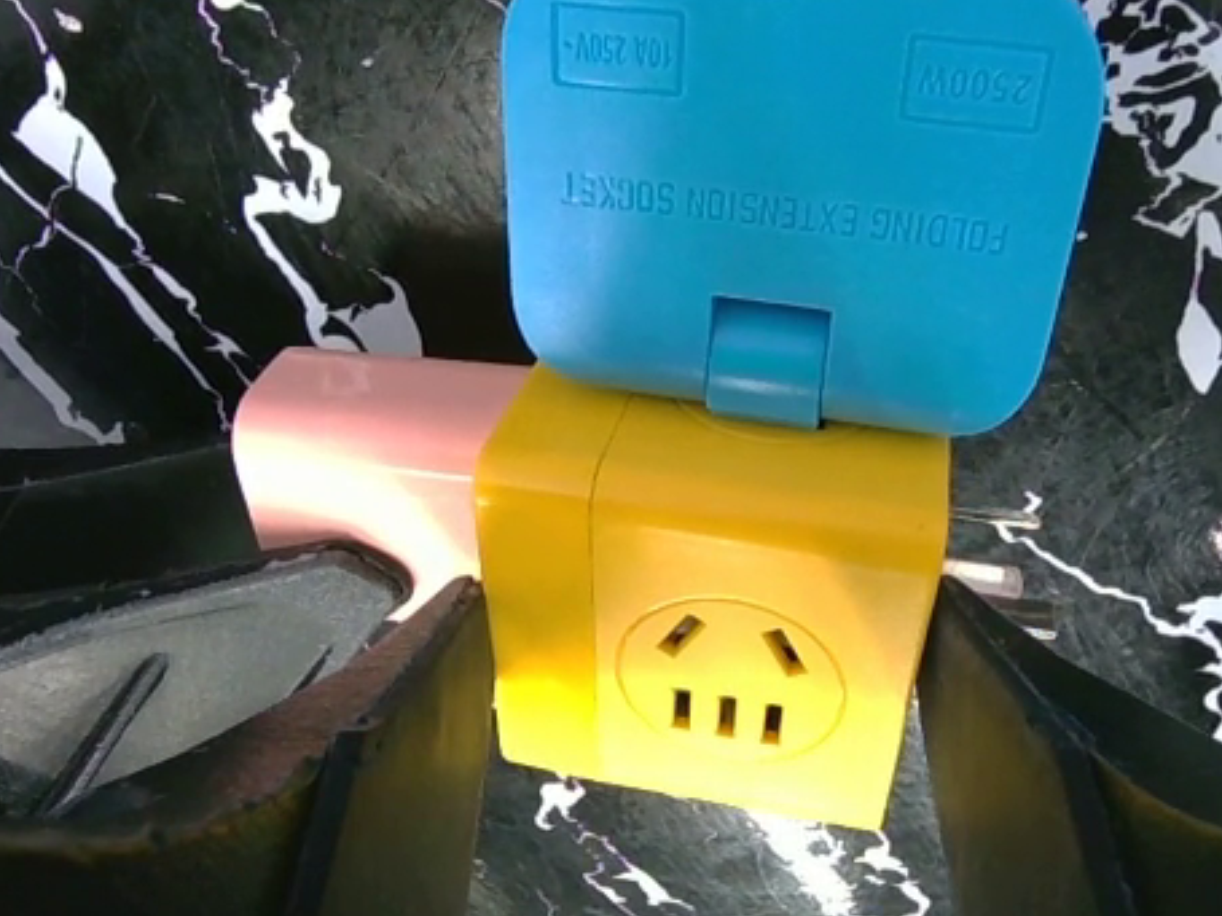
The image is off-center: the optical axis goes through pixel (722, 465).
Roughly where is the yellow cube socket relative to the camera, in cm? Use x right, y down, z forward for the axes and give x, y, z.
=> (-0.1, 1.5, 13.0)
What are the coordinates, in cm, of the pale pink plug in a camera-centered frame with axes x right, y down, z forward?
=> (-5.2, -0.3, 15.0)
